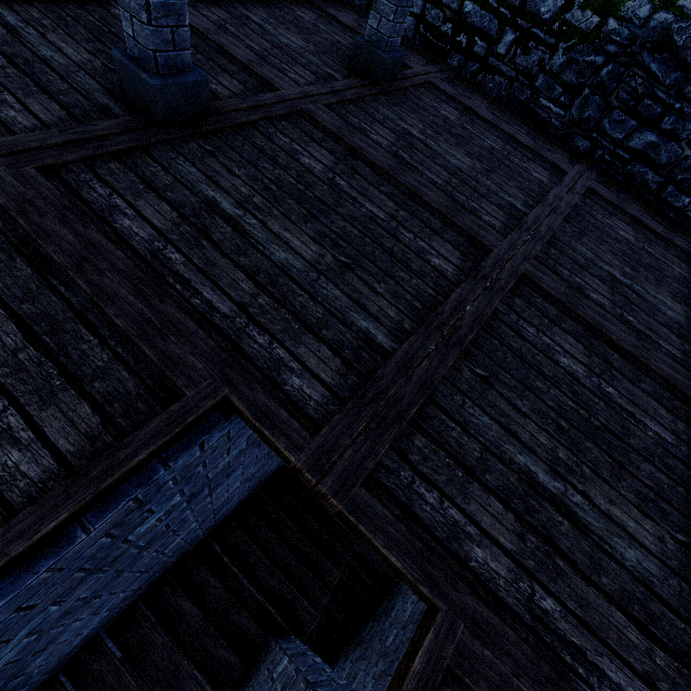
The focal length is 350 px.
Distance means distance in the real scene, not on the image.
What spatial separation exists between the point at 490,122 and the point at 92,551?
22.4 ft

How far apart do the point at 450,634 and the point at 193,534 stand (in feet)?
11.0

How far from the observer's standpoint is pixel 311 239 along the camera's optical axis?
9.23ft

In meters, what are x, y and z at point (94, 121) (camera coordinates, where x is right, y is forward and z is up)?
(-2.04, 2.81, 1.82)

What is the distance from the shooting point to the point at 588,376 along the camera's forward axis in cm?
287

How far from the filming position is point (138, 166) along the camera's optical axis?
2.70m

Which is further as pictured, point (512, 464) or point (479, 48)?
point (479, 48)

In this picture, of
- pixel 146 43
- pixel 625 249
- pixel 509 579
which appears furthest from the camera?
pixel 625 249

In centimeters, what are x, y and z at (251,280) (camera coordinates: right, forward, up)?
(-66, 241, 46)

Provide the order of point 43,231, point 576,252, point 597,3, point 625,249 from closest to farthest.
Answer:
point 43,231
point 576,252
point 625,249
point 597,3

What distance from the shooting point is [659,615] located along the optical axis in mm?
1941

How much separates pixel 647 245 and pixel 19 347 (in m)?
6.50

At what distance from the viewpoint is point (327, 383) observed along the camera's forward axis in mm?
2154

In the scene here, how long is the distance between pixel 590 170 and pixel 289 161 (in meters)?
5.01

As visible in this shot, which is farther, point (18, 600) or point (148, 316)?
point (148, 316)

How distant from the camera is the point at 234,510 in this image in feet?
17.8

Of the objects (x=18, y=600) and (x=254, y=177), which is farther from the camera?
(x=254, y=177)

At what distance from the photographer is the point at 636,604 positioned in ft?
6.37

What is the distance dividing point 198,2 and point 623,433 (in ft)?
23.2

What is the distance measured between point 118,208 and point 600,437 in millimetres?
3833

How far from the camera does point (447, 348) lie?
8.34 ft

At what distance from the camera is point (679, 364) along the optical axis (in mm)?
3332

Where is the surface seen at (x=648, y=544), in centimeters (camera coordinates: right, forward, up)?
(190, 217, -125)
